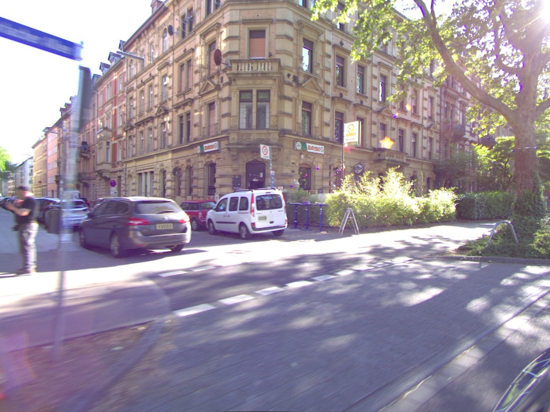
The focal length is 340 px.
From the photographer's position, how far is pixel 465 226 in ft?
64.2

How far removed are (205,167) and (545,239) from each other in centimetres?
1789

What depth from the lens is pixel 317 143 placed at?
21.8 m

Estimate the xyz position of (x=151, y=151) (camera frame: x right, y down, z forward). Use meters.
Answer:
(-10.51, -4.46, 28.52)

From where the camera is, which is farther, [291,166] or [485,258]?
[291,166]

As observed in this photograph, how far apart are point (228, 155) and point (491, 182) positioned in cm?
2372

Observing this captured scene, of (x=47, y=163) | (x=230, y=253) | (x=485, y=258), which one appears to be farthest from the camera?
(x=47, y=163)

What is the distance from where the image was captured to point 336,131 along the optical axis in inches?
1006

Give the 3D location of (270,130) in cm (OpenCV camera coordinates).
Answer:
(-28, -404, 1903)

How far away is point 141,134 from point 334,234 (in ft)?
82.1

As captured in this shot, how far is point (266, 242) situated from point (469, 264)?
554 centimetres

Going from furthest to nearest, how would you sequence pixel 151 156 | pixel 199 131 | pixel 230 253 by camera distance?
pixel 151 156
pixel 199 131
pixel 230 253

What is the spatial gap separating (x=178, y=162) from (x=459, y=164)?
2469cm

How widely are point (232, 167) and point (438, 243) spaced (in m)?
12.2

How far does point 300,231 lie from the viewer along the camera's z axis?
14.3 meters

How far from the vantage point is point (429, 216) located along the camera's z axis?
1983 centimetres

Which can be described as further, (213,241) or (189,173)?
(189,173)

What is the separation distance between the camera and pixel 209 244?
33.7 ft

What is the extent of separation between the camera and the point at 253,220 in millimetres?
12267

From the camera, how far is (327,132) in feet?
74.5

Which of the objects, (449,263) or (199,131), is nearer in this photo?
(449,263)

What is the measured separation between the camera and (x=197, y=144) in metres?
22.8

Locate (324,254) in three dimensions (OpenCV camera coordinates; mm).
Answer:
(1226, 1171, 8632)
